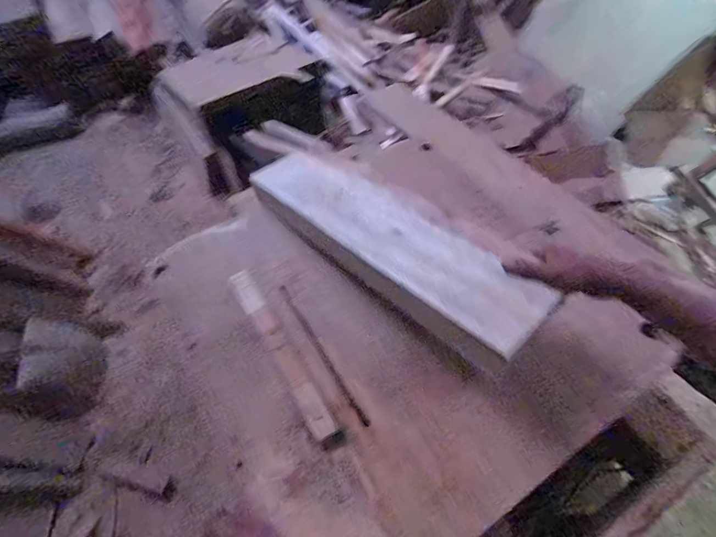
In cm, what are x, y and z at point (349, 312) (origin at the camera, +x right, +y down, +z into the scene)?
(-1.7, 8.3, 69.6)

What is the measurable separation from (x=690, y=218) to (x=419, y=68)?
5.158 feet

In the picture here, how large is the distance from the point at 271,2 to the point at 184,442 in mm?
2527

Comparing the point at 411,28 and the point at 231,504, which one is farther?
the point at 411,28

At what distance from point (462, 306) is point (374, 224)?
227 millimetres

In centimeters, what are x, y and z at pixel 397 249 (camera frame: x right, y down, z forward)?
(6.7, -3.2, 62.1)

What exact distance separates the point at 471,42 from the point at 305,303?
6.700 feet

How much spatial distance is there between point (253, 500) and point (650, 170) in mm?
2225

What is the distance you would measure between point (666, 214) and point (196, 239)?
2047 millimetres

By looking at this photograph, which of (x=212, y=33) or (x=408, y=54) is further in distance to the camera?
(x=212, y=33)

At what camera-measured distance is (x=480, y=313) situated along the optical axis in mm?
518

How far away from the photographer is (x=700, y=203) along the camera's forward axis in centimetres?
174.5

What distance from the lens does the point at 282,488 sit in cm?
54.0

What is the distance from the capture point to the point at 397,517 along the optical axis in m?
0.54

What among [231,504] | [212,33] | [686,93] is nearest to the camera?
[231,504]

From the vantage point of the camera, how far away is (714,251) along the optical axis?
5.661 feet

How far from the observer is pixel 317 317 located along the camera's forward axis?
694 millimetres

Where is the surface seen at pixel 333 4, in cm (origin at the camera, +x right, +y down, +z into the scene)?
(-15.7, -168.3, 234.7)

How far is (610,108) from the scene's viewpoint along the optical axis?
1.86 metres

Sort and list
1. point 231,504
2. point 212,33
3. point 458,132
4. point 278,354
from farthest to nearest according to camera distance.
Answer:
point 212,33 → point 458,132 → point 278,354 → point 231,504

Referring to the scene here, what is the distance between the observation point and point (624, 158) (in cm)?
185.4

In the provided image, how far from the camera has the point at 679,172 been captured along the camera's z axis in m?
1.78

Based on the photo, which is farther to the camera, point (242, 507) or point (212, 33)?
point (212, 33)
